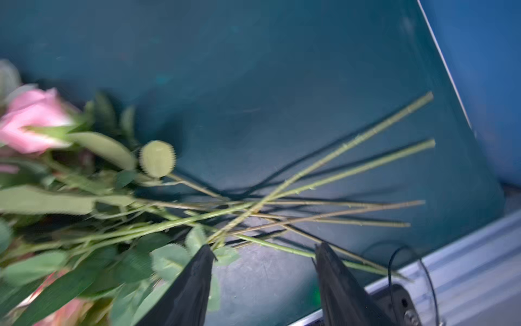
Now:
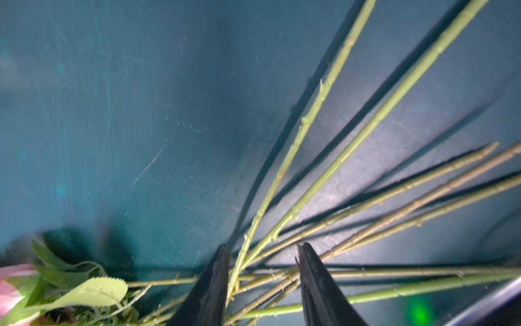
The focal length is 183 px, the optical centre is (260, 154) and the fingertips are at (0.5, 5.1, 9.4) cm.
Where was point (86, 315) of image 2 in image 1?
[104, 173]
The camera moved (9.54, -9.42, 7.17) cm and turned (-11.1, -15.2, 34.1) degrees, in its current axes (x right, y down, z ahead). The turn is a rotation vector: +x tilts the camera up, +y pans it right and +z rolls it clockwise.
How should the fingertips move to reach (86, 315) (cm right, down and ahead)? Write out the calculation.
Same point in image 1: (104, 173)
Lens distortion: small
Without the rotation = (104, 173) rotated by (11.1, 15.2, -34.1) degrees = (195, 196)
Shift in y = 196 - 315 = -119 px
Pixels from centre = 196 - 154 = 42 px
Depth = (focal length * move down - pixels from centre * move ahead) / shift = (183 * (-9.42) - 42 * 7.17) / (-119) = (-1723.86 - 301.14) / (-119) = -2025 / (-119) = 17.0 cm
Right of the camera ~ -16.2 cm
Down from the camera ~ 14.0 cm
From the fingertips = (right, down, depth) - fingertips = (-16.2, 14.0, 17.0) - (0.5, 5.1, 9.4) = (-16.7, 8.9, 7.6) cm
If I closed now, would that point be between the fingertips? no
